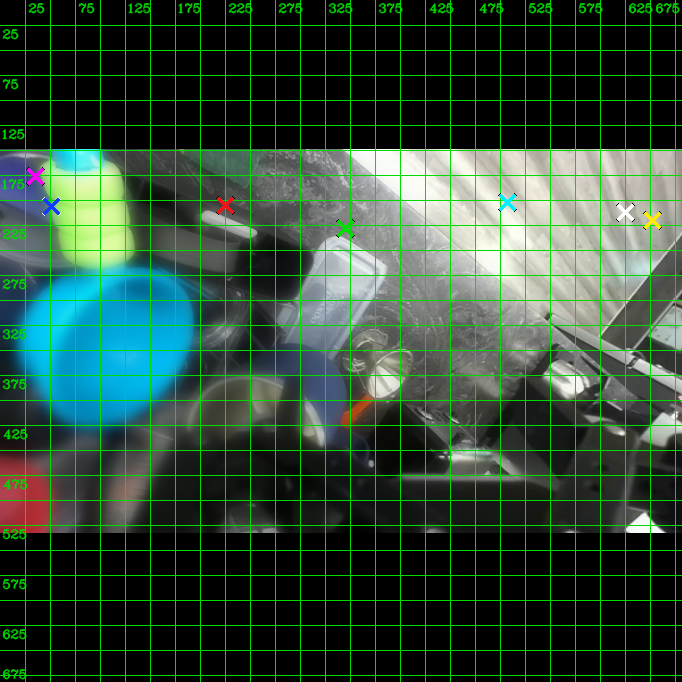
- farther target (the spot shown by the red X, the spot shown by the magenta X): The spot shown by the red X
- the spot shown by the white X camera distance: 3171 mm
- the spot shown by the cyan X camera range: 2187 mm
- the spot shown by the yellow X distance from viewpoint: 3581 mm
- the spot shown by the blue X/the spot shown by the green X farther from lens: The spot shown by the green X
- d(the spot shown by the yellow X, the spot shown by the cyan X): 2398 mm
